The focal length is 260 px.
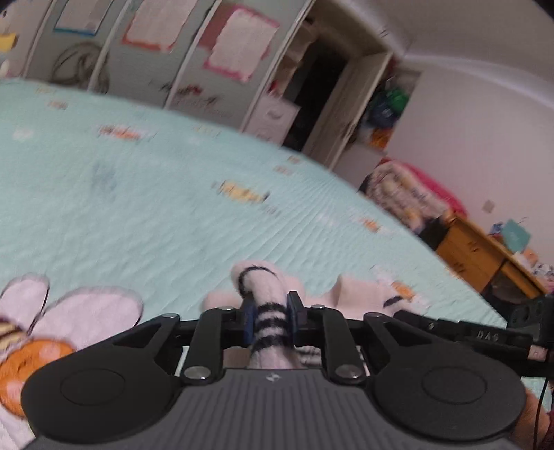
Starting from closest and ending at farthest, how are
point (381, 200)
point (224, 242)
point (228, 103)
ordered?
point (224, 242), point (381, 200), point (228, 103)

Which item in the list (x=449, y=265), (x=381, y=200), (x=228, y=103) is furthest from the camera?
(x=228, y=103)

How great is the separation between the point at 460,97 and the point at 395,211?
1.512 metres

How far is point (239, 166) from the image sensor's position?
67.7cm

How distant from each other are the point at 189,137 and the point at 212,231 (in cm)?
54.2

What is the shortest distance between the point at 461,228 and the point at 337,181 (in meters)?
0.861

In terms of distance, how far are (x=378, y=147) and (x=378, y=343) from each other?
2849mm

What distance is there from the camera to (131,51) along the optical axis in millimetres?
1380

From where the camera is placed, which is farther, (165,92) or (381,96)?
(381,96)

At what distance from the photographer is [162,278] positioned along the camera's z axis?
0.217 metres

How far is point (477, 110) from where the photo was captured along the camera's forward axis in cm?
155.2

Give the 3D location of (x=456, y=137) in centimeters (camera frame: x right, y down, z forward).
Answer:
(164.6, -87.0, 175.2)

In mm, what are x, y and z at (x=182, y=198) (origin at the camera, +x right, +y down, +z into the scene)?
(-137, -55, 374)

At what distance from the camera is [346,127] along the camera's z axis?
8.148 feet

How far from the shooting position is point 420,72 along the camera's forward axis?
2.066 m

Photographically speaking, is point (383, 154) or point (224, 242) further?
point (383, 154)

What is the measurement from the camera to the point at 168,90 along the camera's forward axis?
1.700 metres

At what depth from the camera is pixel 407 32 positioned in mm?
2010

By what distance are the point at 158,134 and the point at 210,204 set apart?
39.8 centimetres

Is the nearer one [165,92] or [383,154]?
[165,92]

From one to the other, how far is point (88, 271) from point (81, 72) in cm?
213.9

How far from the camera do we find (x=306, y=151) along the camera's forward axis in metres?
3.302

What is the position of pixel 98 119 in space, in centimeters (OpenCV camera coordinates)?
(-47.9, -31.6, 53.5)
